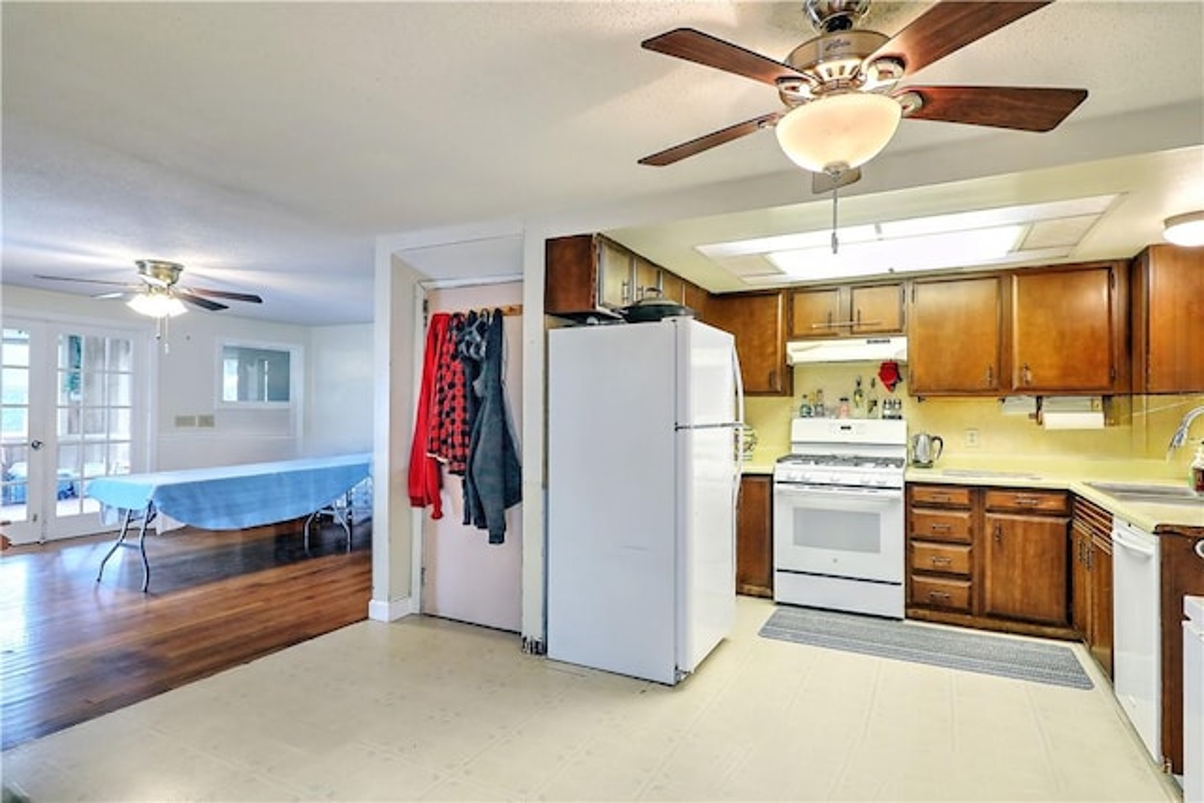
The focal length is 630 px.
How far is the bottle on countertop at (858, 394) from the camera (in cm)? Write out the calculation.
Endpoints: (858, 376), (858, 417)
Actual size ≈ 29.4 cm
Size in the image = 417 - 376 = 41 px
Distance from the camera = focal length × actual size / size in the image = 630 × 29.4 / 41 = 451.8 cm
